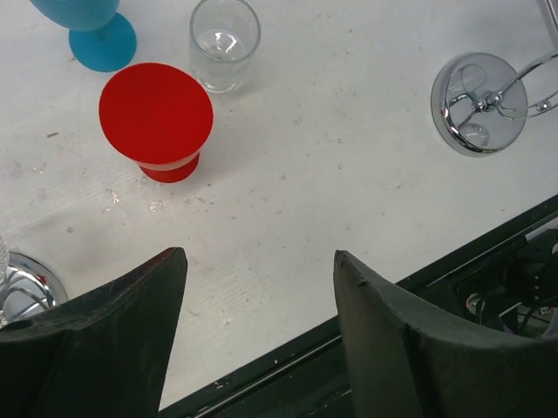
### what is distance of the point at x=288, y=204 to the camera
approx. 484 millimetres

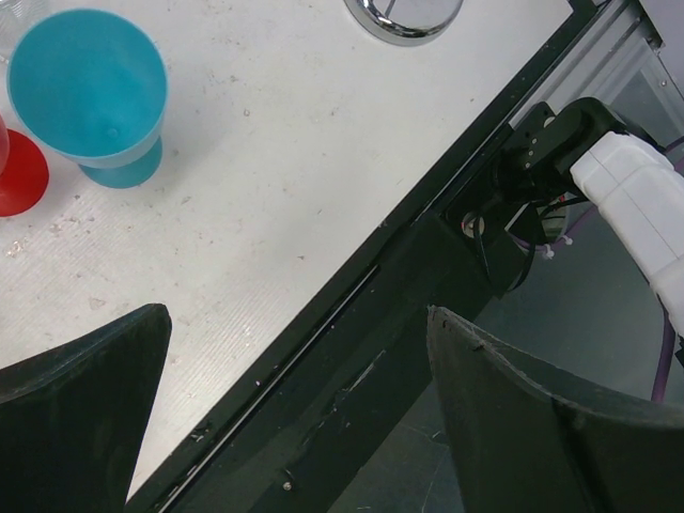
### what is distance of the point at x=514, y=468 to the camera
approx. 86 millimetres

